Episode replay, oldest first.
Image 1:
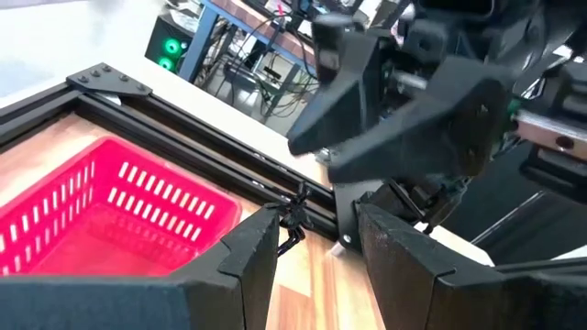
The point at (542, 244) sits 1.86 m from the camera.
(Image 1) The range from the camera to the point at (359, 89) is 0.17 m.
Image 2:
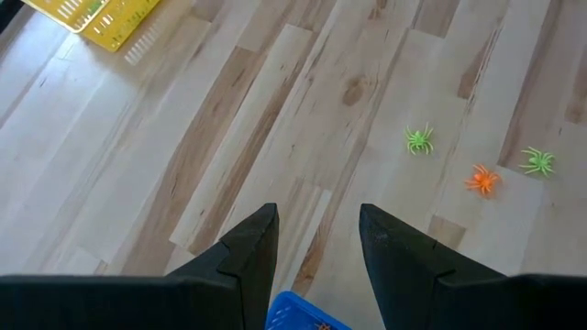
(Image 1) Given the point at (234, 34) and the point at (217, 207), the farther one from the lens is the point at (234, 34).
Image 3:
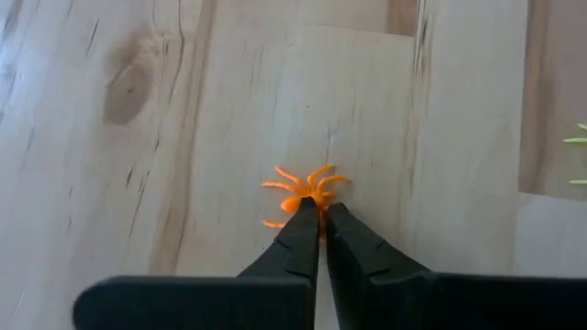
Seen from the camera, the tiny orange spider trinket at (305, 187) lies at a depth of 0.09 m.
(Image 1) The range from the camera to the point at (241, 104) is 2.36 m.
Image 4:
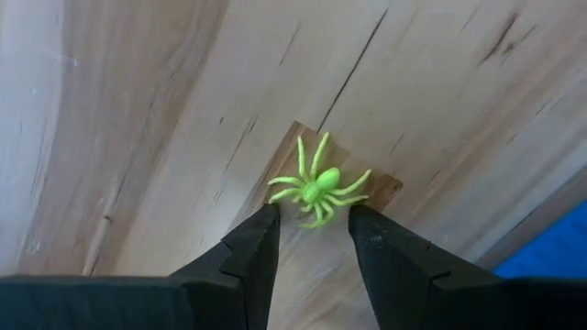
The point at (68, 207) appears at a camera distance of 0.10 m.
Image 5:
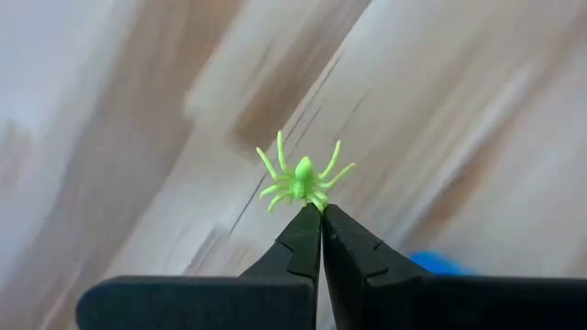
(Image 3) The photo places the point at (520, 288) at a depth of 0.04 m.
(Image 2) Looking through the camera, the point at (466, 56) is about 0.32 m away.
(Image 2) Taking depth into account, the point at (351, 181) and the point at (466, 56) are 0.19 m apart.
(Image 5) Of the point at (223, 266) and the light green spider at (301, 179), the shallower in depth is the light green spider at (301, 179).
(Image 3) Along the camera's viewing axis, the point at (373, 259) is 0.06 m out.
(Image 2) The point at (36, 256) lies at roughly 0.31 m from the camera.
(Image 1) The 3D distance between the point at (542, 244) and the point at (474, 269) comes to 2.41 m.
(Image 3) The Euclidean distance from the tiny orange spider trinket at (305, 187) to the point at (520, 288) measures 0.06 m.
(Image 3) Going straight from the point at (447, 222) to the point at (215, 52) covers 0.09 m.
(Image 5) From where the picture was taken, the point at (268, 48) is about 0.13 m away.
